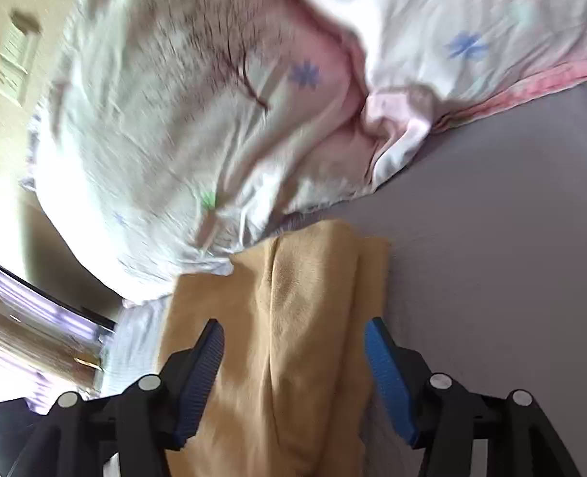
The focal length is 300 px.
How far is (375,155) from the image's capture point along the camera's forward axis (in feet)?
0.745

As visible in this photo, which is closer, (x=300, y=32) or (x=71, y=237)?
(x=300, y=32)

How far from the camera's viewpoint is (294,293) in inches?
6.91

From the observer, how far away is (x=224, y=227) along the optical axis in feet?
0.943

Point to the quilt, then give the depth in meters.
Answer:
(209,97), 0.203 meters

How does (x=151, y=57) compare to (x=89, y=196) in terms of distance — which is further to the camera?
(x=89, y=196)

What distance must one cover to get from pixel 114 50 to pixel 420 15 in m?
0.223

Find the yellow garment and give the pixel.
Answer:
(276, 372)

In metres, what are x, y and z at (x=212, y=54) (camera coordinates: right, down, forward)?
(-0.059, -0.135, 0.181)

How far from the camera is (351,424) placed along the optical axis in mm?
130

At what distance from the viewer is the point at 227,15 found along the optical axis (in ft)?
0.550

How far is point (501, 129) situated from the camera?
0.169m

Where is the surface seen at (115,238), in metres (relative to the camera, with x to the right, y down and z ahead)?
(-0.210, -0.002, 0.304)

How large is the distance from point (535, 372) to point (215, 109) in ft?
0.870

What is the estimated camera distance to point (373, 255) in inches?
7.02

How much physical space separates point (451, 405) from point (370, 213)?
175 millimetres

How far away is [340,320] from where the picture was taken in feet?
0.494

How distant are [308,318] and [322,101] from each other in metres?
0.163
